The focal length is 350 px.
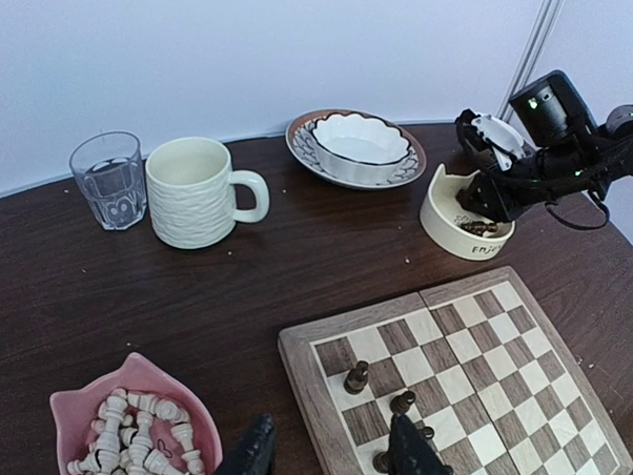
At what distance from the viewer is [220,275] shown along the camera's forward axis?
0.354 metres

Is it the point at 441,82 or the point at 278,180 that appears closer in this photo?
the point at 278,180

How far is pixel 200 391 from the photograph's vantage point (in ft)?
0.882

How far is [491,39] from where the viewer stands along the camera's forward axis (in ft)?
1.991

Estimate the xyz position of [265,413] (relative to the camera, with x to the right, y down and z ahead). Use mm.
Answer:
(-43, 144, 264)

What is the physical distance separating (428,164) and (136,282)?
463mm

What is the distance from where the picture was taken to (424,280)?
384 mm

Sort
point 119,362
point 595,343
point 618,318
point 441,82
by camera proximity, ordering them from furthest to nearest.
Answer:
1. point 441,82
2. point 618,318
3. point 595,343
4. point 119,362

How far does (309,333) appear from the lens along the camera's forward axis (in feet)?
0.968

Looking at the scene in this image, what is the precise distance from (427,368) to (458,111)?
2.108 feet

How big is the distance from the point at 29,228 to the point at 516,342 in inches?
23.17

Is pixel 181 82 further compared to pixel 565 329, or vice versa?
pixel 181 82

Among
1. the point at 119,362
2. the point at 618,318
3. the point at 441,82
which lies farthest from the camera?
the point at 441,82

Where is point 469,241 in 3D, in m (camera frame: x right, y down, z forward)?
(0.181, 0.004, 0.393)

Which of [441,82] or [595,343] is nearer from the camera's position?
[595,343]

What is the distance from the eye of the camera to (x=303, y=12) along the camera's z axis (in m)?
0.446

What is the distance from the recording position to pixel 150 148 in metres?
0.494

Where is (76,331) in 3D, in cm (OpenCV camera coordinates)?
(-23.5, 8.9, 28.3)

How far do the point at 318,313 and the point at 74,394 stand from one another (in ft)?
0.757

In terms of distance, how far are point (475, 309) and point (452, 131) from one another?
451 mm

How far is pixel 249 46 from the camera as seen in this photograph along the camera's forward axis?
0.454 metres

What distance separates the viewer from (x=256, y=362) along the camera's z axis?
0.295 metres

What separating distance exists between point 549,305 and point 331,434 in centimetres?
32.5
